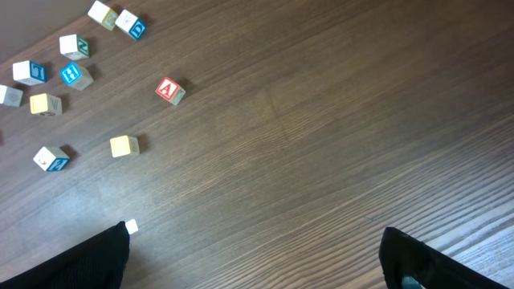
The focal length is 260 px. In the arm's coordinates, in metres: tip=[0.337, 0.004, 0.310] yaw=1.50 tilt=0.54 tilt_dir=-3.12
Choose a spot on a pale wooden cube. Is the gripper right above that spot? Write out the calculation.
Pale wooden cube: pixel (124, 144)
Where the gripper would land: (267, 188)
Gap right in the image: about -0.225 m
Gap up in the image: about 0.068 m
Image right, in the arm's axes = (cos(yaw), sin(yaw)) = (cos(1.50), sin(1.50)) = (0.071, 0.997)
Image up, in the arm's axes = (-sin(yaw), cos(yaw)) = (-0.997, 0.071)
Move = gap right * image right + gap up * image up = -0.225 * (0.071, 0.997) + 0.068 * (-0.997, 0.071) = (-0.084, -0.219) m
Target = tip + move = (0.337, 0.004) + (-0.084, -0.219) = (0.253, -0.215) m
Distance to move = sqrt((-0.084)^2 + (-0.219)^2) = 0.235 m
Lined up (within 0.02 m)? 0.235 >= 0.02, so no
